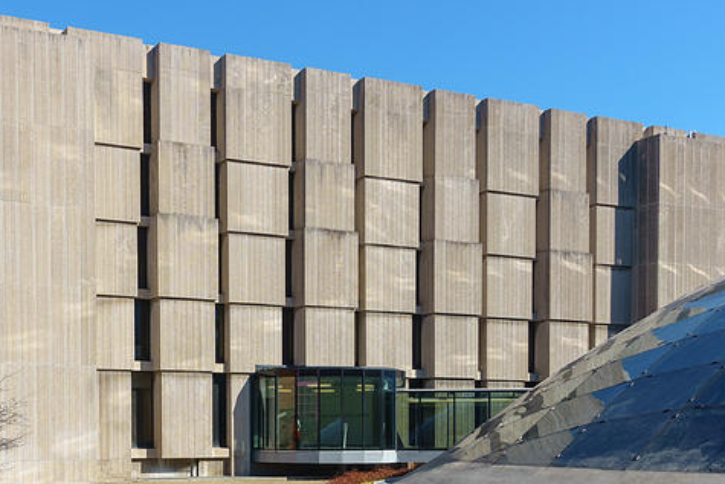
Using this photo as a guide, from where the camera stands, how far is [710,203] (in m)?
59.0

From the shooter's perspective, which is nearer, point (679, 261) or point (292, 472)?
point (292, 472)

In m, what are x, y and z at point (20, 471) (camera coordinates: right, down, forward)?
(-14.43, 9.66, 37.19)

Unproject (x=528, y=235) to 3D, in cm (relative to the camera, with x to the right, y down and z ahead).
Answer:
(938, -28, 5409)

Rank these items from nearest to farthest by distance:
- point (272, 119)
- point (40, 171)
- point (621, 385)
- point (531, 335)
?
point (621, 385), point (40, 171), point (272, 119), point (531, 335)

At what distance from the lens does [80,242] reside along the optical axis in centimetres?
4016

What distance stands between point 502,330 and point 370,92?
49.7ft

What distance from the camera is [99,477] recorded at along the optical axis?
3967 centimetres

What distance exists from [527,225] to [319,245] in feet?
44.8

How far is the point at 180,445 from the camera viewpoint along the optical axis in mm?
42744

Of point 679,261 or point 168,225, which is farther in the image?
point 679,261

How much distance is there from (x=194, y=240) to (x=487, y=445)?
25417 mm

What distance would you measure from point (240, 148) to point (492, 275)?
645 inches

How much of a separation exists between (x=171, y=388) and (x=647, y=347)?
2684 centimetres

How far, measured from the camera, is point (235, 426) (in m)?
44.3

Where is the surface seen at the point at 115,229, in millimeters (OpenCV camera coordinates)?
(-11530, -592, 42207)

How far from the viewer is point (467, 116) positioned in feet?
171

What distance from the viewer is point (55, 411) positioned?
3846cm

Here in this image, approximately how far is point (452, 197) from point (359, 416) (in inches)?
520

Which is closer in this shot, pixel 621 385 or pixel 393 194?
pixel 621 385

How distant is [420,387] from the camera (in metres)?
50.4

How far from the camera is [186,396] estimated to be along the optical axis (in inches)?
1698

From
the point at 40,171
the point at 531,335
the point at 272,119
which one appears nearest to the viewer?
the point at 40,171
